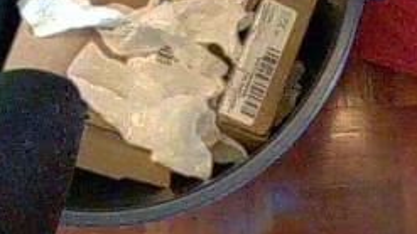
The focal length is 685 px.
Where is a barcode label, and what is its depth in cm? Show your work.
Position in the image: (264, 59)
Endpoints: (236, 120), (282, 6)
Size in the image = sqrt((282 - 236)**2 + (120 - 6)**2) = 123 px
Physical size ~ 9.7 cm
Depth = focal length * physical size / size in the image = 685 * 9.7 / 123 = 54.0 cm
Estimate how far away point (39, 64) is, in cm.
51.2
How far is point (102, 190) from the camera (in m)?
0.485
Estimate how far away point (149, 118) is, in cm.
51.5
